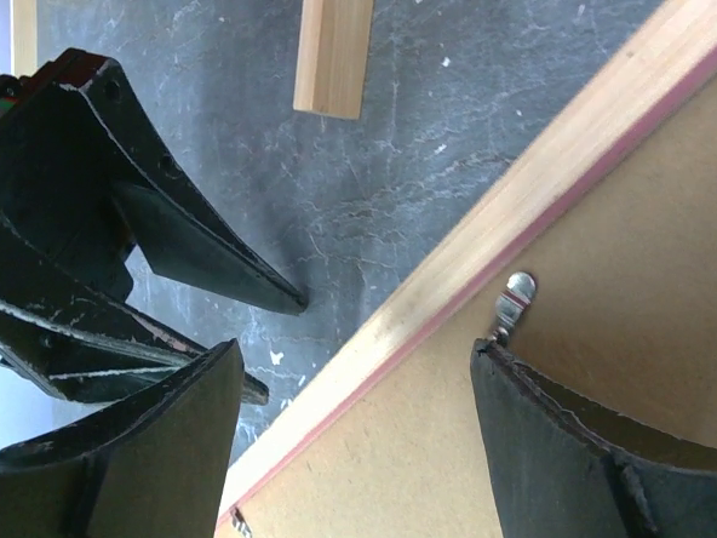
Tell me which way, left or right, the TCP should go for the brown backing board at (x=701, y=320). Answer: Right.
